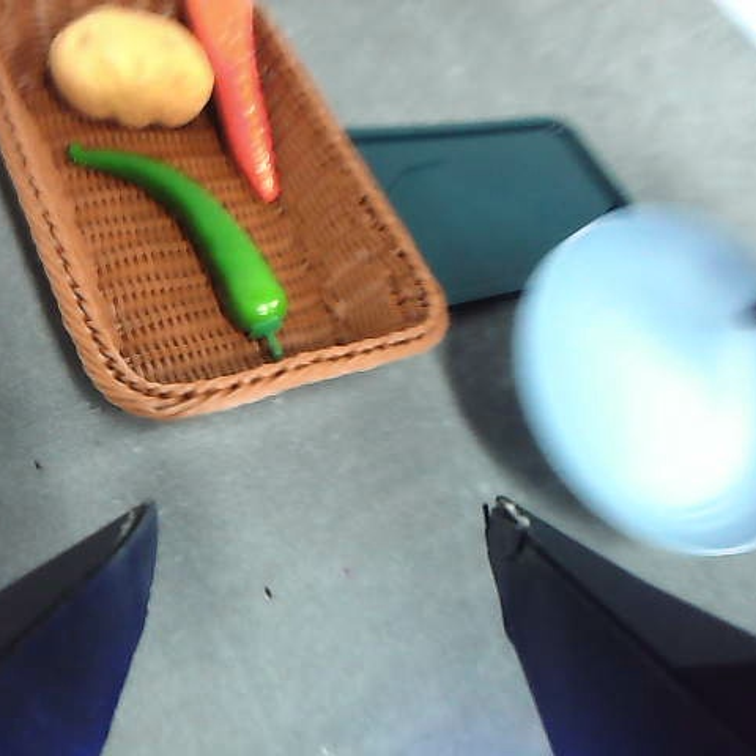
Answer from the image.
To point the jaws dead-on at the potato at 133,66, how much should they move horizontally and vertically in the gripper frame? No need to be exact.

left 11 centimetres / up 9 centimetres

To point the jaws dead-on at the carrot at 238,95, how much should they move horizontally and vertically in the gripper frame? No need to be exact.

left 5 centimetres / up 8 centimetres

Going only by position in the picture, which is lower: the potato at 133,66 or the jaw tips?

the jaw tips

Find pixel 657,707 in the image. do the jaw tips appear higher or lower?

higher

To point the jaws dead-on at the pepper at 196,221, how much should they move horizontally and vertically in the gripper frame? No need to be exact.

left 7 centimetres / up 1 centimetre

